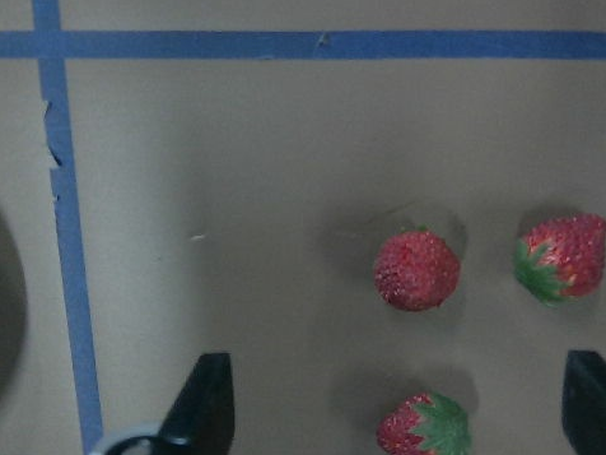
- what is distance of point (108, 79) to the camera
Measure in centimetres. Reply in plain English.
- In camera coordinates, point (108, 79) has a depth of 22.7 cm.
- Could you tell me how far apart point (223, 425) and point (149, 133) really are? Measure in centimetres. Reply in plain English.
- A string stretched from point (223, 425) to point (149, 133) would measure 12.8 cm.
- Point (18, 166) is how far from the camera? Measure in centimetres. Reply in plain English.
- The camera's distance to point (18, 166) comes out to 23.8 cm.
- Which is the more faraway one, point (223, 425) or point (149, 133)? Reply in plain English.
- Between point (223, 425) and point (149, 133), the more distant from the lens is point (149, 133).
